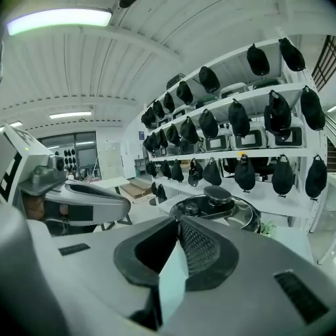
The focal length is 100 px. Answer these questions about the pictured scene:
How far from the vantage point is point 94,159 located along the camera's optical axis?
12.628ft

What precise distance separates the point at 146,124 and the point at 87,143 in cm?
378.9

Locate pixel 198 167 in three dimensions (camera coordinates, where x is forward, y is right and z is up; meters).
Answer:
(0.926, 0.294, 0.009)

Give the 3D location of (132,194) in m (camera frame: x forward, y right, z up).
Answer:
(2.778, -1.044, -0.767)

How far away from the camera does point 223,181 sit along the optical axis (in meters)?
1.125

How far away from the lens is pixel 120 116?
12.239 ft

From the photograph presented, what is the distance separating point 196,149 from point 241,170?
1.992ft

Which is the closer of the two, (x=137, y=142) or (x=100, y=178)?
(x=100, y=178)

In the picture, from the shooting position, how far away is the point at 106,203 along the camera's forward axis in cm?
10.2

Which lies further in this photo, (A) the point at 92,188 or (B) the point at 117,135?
(B) the point at 117,135

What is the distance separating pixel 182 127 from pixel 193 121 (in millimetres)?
250

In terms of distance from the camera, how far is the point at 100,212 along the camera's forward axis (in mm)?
96

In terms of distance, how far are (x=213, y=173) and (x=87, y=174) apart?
481.5 cm

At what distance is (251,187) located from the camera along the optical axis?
0.577 meters

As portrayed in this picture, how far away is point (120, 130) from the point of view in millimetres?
4271

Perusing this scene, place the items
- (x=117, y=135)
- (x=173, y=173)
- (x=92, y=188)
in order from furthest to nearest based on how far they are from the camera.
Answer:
(x=117, y=135), (x=173, y=173), (x=92, y=188)

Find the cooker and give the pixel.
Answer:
(217,203)

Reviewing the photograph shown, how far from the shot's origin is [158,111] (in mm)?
1208
